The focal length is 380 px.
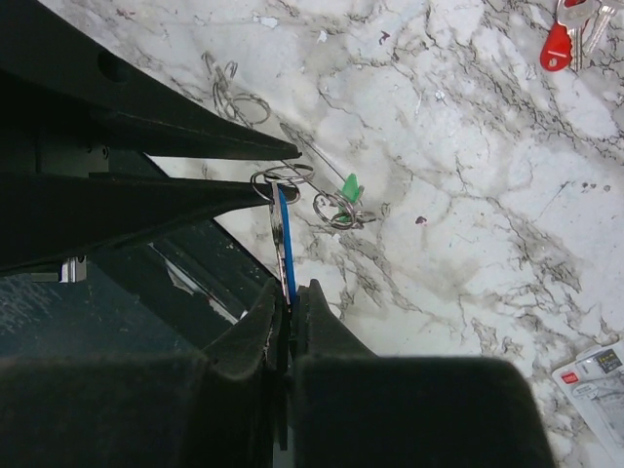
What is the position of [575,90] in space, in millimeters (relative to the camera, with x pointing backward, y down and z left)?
(-289, -112, -200)

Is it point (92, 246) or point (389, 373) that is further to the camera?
point (92, 246)

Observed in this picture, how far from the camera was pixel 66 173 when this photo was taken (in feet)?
0.41

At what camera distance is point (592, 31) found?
272 mm

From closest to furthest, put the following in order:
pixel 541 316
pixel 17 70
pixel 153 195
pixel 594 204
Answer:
1. pixel 17 70
2. pixel 153 195
3. pixel 594 204
4. pixel 541 316

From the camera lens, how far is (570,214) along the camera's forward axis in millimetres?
328

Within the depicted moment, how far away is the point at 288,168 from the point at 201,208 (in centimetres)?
20.3

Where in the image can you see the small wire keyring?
(284, 177)

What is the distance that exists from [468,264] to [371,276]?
90 mm

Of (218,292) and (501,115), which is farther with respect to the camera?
(218,292)

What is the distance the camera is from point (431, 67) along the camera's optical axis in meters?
0.29

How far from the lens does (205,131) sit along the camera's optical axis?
12.5 centimetres

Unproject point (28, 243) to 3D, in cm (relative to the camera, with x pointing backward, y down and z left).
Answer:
(-8.3, 0.1, 6.3)

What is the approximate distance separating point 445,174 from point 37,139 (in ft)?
0.94

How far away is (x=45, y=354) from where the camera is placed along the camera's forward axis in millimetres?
436

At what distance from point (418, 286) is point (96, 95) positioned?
323 mm

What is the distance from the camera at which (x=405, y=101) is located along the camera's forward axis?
0.990 ft

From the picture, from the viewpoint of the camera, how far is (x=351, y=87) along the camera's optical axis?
30.0 centimetres
